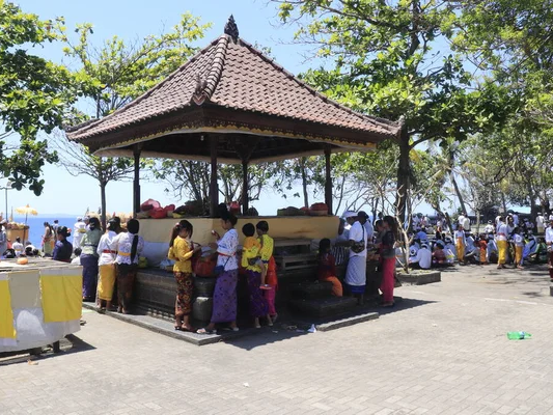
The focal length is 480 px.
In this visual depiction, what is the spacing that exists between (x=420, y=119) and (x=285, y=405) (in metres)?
11.8

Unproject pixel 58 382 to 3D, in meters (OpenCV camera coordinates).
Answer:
(-2.38, 1.91, 5.21)

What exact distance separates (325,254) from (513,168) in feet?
77.1

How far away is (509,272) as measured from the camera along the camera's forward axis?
1584 cm

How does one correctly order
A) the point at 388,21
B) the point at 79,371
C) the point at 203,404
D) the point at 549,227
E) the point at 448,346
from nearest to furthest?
1. the point at 203,404
2. the point at 79,371
3. the point at 448,346
4. the point at 549,227
5. the point at 388,21

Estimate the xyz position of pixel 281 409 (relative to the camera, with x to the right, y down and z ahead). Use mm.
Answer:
(47, 1885, 4503)

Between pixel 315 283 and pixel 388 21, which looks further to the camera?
pixel 388 21

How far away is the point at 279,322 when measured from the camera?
811 centimetres

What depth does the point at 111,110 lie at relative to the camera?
16147mm

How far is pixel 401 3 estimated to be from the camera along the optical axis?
15.7 meters

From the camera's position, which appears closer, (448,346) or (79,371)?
(79,371)

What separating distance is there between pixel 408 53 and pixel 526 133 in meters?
5.74

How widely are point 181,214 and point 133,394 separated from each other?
195 inches

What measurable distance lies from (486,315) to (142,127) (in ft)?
23.1

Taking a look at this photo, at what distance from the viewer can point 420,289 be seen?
1213cm

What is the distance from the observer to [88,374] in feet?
18.1

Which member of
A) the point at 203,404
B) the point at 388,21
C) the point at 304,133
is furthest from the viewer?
the point at 388,21

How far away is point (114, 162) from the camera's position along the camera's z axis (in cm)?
1674

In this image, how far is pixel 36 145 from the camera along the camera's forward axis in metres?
9.02

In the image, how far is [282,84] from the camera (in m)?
9.80

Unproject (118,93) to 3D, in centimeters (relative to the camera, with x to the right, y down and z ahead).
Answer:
(-528, -380, 1600)

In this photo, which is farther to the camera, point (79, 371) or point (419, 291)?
point (419, 291)

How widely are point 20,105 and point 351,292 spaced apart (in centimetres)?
722
